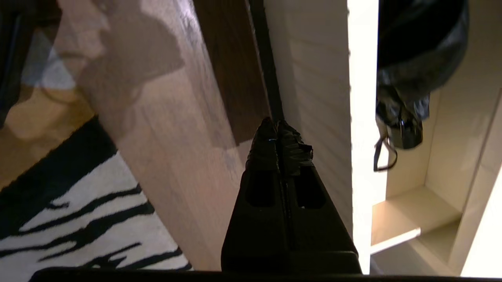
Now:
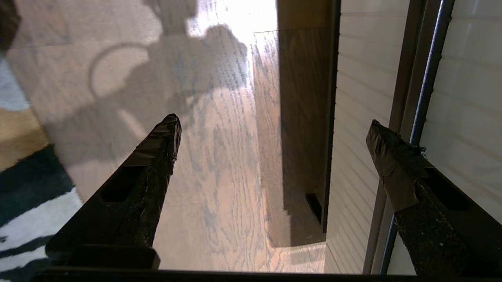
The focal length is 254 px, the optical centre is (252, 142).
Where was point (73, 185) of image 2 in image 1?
[117, 148]
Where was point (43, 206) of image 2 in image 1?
[96, 170]
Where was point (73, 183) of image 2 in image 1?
[117, 147]
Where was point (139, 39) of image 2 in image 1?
[155, 15]
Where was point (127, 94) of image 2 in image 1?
[151, 63]
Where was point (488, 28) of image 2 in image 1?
out of view
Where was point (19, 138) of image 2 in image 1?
[70, 113]
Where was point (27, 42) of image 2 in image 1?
[69, 30]
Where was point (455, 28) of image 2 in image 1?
out of view
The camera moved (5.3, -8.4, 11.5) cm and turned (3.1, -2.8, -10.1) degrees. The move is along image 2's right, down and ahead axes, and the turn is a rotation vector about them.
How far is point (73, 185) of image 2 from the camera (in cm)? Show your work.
Match in image 1: (117, 148)
Lens distortion: small
With the camera's turn undone = (117, 148) rotated by (-3.1, 2.8, 10.1) degrees = (132, 139)
Disparity in x = 132 - 73 = 59 px
Pixels from centre = 132 - 252 = -120 px
Depth = (focal length * move right - pixels from centre * move ahead) / disparity = (254 * 5.3 - (-120) * 11.5) / 59 = (1346.2 - (-1380)) / 59 = 2726.2 / 59 = 46.2 cm
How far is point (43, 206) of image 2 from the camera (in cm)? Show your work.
Match in image 1: (96, 170)
Lens distortion: small
With the camera's turn undone = (96, 170) rotated by (-3.1, 2.8, 10.1) degrees = (108, 157)
Disparity in x = 108 - 43 = 65 px
Pixels from centre = 108 - 252 = -144 px
Depth = (focal length * move right - pixels from centre * move ahead) / disparity = (254 * 5.3 - (-144) * 11.5) / 65 = (1346.2 - (-1656)) / 65 = 3002.2 / 65 = 46.2 cm
